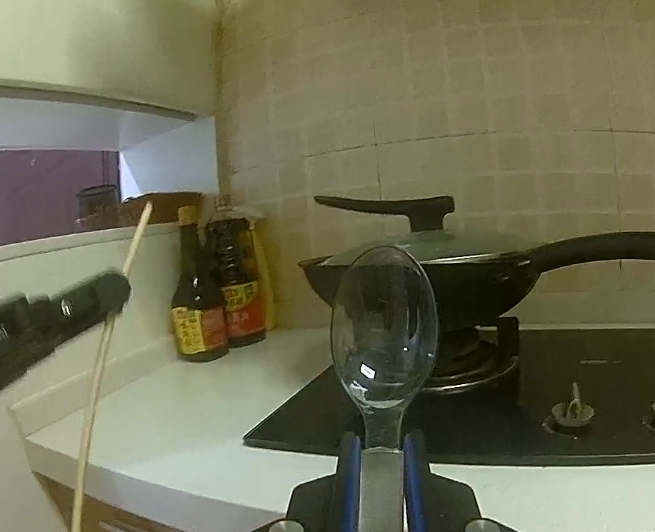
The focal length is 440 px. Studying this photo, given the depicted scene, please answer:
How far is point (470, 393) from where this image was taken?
454mm

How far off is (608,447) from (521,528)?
12.3 cm

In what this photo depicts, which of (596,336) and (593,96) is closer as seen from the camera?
(596,336)

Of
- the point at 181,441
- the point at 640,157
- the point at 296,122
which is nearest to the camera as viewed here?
the point at 181,441

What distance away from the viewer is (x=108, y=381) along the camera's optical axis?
2.050 feet

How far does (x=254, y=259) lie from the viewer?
0.87 metres

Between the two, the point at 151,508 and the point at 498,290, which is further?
the point at 498,290

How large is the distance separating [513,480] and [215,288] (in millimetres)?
612

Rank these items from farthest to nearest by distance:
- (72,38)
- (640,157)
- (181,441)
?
(640,157) → (72,38) → (181,441)

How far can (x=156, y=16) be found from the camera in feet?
2.52

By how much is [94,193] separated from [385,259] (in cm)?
86.4

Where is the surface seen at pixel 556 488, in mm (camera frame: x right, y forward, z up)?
(165, 257, -158)

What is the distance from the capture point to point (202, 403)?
0.54 metres

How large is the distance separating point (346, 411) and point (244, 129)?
2.366 ft

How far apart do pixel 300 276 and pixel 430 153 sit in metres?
0.37

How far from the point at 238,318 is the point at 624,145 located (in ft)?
2.59

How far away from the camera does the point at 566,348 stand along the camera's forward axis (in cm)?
55.5

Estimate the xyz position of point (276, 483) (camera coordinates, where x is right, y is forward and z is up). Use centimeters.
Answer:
(-4.6, 33.0, -17.7)

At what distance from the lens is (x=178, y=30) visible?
0.83m

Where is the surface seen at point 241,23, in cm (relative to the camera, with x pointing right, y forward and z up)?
(-22.2, 93.8, 59.4)

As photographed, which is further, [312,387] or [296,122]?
[296,122]

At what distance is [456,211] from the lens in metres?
0.80

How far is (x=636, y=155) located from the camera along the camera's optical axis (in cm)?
64.3
